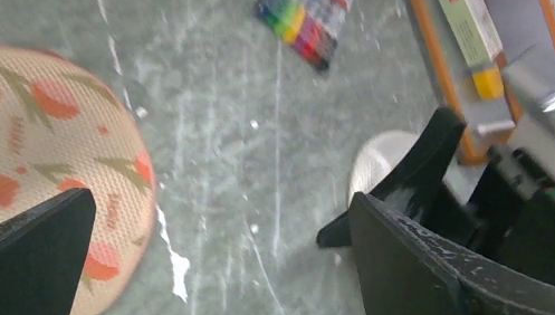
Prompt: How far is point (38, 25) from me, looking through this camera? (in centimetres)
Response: 33.1

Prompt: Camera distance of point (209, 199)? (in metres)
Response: 0.403

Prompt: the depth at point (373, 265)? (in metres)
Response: 0.125

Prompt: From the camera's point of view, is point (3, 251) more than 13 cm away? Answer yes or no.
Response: No.

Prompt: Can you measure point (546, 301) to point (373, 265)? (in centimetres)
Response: 5.6

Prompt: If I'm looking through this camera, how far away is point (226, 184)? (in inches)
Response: 16.4

